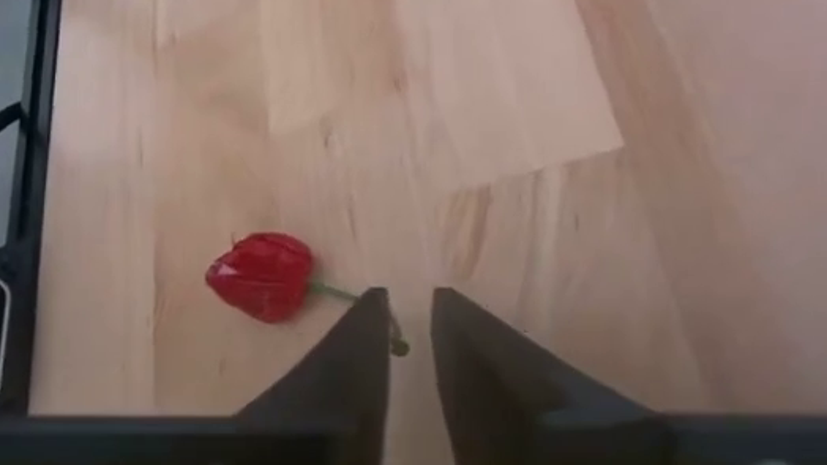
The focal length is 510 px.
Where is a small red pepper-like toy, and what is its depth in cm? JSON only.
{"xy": [261, 276], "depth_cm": 12.3}
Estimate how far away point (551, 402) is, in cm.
6.0
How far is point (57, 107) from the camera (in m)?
0.21
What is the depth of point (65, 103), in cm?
20.7
